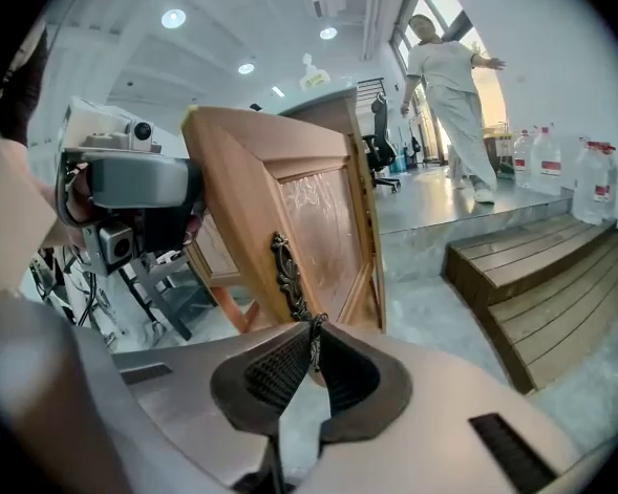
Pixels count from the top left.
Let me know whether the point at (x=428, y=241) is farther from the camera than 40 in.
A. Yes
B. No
B
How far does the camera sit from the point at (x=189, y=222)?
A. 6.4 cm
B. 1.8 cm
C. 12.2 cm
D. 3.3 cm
C
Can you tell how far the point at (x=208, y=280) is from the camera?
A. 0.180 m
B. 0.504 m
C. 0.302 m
B
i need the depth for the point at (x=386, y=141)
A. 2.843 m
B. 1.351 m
B
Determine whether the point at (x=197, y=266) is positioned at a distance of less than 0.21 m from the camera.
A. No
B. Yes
A
